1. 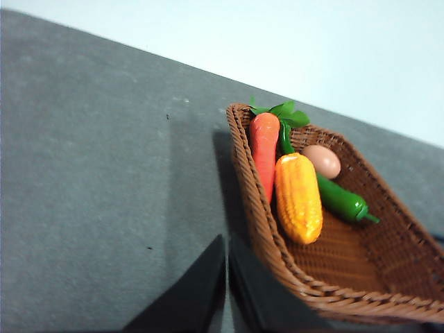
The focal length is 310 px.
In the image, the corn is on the right.
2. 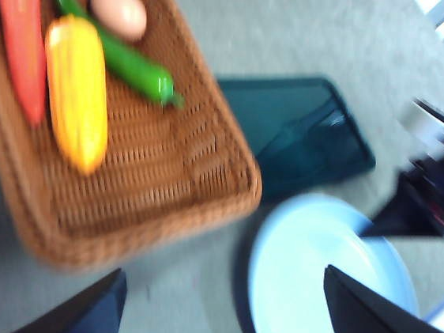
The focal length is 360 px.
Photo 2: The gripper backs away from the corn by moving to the right.
